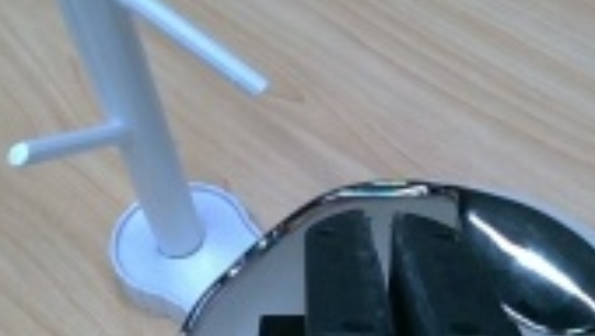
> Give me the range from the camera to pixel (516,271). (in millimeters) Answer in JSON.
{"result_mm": 160}
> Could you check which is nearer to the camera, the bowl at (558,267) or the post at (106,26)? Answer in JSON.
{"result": "bowl"}
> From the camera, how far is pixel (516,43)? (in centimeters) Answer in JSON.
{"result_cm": 38.8}
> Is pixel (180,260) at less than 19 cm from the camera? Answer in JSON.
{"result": false}
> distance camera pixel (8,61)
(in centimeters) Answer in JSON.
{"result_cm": 42.9}
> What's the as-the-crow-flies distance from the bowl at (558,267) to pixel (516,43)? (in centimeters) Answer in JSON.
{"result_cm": 25.0}
